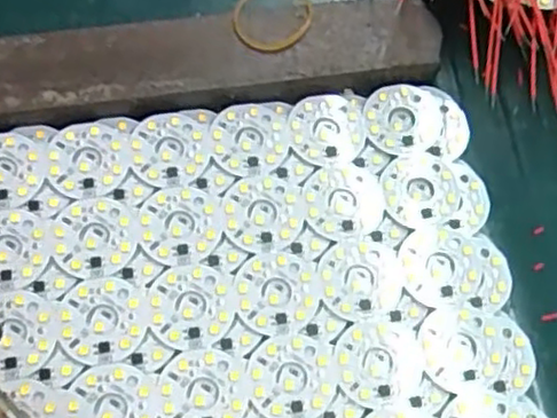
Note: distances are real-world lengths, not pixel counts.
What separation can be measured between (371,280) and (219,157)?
75mm

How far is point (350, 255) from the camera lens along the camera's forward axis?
0.283 meters

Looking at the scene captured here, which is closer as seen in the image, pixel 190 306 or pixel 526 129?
pixel 190 306

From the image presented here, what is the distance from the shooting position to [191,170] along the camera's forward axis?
0.291 meters

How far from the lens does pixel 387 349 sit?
10.68 inches

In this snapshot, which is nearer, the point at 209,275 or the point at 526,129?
the point at 209,275

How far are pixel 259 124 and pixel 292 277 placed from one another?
0.063m

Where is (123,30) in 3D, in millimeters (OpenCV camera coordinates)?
(-61, -70, 300)

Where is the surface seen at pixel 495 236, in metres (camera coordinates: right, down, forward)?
(0.084, 0.011, 0.292)

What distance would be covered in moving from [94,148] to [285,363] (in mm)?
109

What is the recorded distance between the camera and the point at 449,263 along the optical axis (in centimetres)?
28.4

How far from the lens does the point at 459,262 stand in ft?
0.932

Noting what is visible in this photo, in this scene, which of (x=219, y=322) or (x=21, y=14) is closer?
(x=219, y=322)

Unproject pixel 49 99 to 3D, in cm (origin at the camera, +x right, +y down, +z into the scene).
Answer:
(-8.6, -4.2, 28.9)

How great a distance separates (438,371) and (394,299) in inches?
1.17

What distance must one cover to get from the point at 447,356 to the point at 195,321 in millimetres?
91

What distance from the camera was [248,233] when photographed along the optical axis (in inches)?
11.14

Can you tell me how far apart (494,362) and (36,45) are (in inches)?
8.24

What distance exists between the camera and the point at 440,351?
27.2 cm

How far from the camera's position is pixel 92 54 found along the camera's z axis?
11.63 inches

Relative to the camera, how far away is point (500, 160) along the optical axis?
306 millimetres
